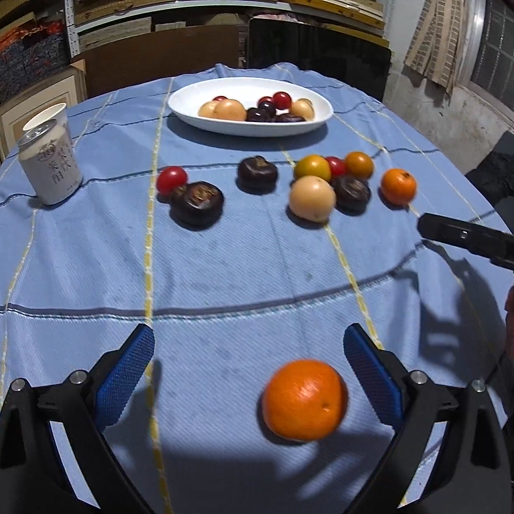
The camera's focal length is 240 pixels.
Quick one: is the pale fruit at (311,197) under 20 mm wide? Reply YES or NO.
NO
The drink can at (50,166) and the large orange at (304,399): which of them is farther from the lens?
the drink can
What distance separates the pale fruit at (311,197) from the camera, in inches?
~7.5 in
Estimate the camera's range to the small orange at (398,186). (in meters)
~0.218 m
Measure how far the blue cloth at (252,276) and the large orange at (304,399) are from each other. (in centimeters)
~10.1 cm
